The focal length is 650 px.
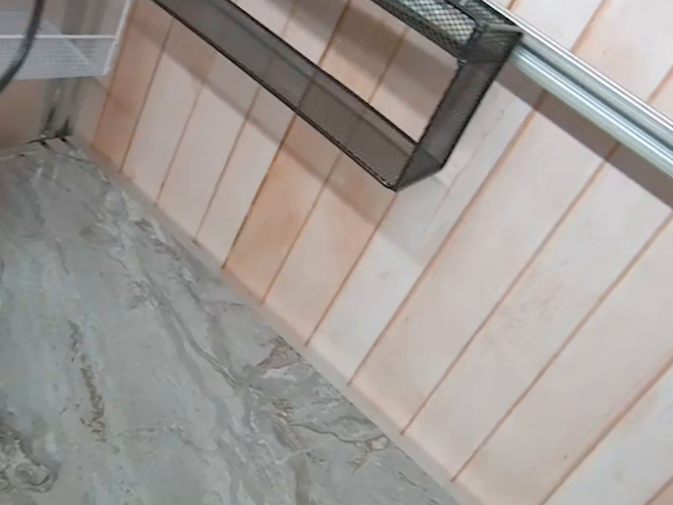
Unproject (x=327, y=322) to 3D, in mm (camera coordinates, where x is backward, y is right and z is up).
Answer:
(-734, -11, -73)

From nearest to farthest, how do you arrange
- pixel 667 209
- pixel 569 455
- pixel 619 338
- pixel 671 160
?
1. pixel 671 160
2. pixel 667 209
3. pixel 619 338
4. pixel 569 455

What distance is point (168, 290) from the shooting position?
2.248ft

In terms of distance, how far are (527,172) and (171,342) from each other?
1.215 ft

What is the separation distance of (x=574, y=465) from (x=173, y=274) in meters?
0.45

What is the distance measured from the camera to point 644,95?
1.756ft

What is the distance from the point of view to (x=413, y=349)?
691 millimetres

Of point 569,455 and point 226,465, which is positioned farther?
point 569,455

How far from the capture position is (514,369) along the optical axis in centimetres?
64.4

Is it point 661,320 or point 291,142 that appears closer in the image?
point 661,320

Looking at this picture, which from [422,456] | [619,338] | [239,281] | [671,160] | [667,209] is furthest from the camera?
[239,281]

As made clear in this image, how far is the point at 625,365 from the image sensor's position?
595mm

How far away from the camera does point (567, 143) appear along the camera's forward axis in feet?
1.88

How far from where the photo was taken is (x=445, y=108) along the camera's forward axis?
45.7 centimetres

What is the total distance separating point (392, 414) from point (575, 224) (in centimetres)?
28.2

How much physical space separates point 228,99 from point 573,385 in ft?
1.51

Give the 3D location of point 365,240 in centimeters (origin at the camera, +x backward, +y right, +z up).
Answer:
(-69.0, 2.9, 1.3)

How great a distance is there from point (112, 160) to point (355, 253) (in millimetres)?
353

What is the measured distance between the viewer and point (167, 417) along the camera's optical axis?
57.0cm

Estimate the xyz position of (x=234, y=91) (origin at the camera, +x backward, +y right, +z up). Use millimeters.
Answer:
(-722, -116, 171)

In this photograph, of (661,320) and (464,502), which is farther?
(464,502)

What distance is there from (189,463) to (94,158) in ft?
1.41

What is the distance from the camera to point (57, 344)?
570mm
